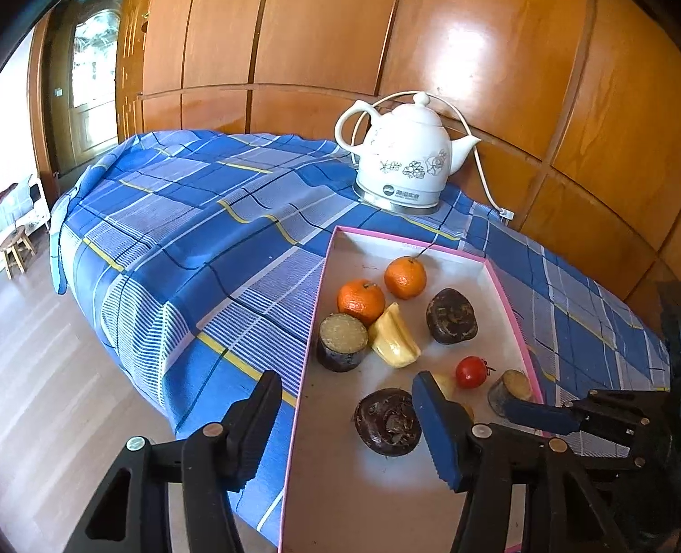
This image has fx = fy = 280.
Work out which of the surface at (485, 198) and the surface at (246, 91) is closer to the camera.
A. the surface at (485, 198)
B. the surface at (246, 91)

A

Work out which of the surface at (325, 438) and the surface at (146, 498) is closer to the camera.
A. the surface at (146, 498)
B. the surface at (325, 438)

A

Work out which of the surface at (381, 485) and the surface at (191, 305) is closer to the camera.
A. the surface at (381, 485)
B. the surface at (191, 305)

A

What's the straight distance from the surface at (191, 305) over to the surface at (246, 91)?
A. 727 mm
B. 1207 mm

A

